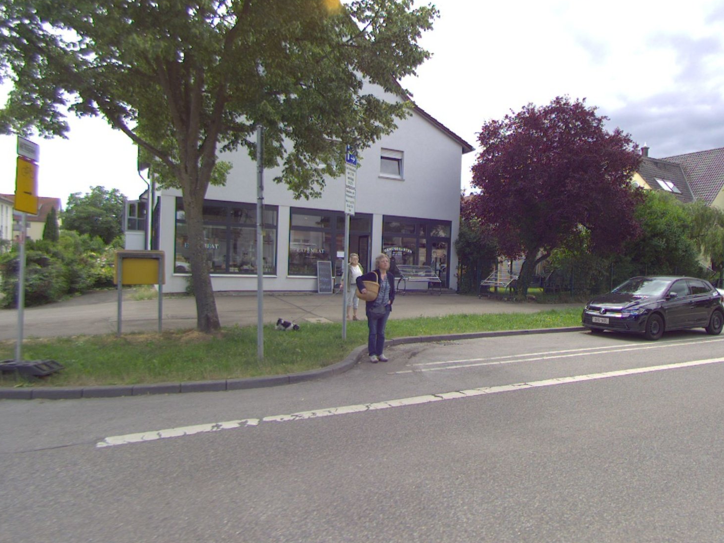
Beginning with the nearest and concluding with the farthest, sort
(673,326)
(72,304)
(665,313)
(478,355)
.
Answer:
(478,355) < (665,313) < (673,326) < (72,304)

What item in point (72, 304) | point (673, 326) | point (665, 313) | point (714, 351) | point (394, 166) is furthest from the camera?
point (394, 166)

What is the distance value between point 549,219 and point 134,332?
1388 centimetres

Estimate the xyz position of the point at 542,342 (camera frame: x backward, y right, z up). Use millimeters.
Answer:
(-9623, 3681, -1387)

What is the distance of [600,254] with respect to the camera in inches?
839

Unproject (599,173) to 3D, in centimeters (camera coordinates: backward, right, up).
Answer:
(-1712, 870, 344)

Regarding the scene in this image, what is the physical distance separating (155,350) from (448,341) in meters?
5.27

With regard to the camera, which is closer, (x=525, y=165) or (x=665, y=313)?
(x=665, y=313)

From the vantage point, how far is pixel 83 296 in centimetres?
1580

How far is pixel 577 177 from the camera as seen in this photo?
16782 millimetres

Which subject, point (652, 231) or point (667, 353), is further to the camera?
point (652, 231)

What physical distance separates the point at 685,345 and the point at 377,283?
6.65 meters

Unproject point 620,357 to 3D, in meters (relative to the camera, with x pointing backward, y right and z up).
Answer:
(-8.00, 4.44, -1.43)

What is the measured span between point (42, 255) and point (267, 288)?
731 cm

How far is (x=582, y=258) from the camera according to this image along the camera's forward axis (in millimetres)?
19188

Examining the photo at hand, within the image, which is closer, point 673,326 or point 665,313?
point 665,313

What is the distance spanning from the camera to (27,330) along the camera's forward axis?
9197mm

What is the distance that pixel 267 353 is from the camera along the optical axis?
299 inches

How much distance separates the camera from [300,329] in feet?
32.6

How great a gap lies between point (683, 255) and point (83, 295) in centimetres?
2524

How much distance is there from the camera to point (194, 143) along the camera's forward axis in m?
9.63

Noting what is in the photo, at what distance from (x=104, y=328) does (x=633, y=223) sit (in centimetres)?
1738

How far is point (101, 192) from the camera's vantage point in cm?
6131
